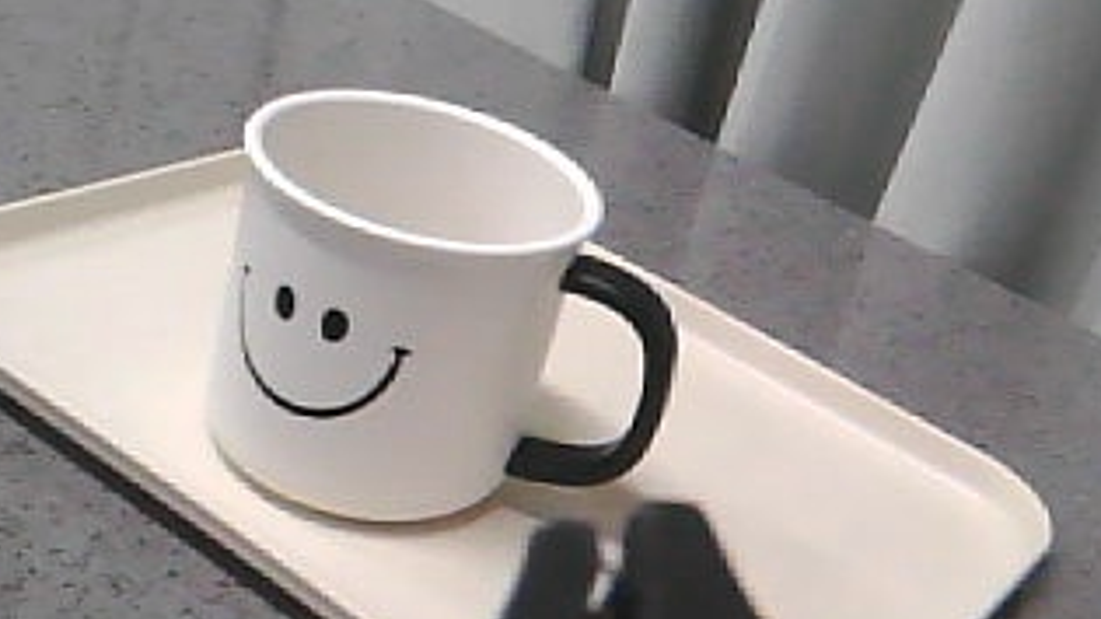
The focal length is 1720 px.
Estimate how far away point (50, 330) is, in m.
0.498
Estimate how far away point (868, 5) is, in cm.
75.9
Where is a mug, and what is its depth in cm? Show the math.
Location: (417, 431)
Opposite edges: (224, 284), (677, 347)
Span in the image = √((677 − 224)² + (347 − 284)²) = 457 px
Real span ≈ 11.7 cm
Depth = focal length × real span ÷ span in the image = 1720 × 11.7 ÷ 457 = 44.0 cm
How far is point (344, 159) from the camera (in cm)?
47.6
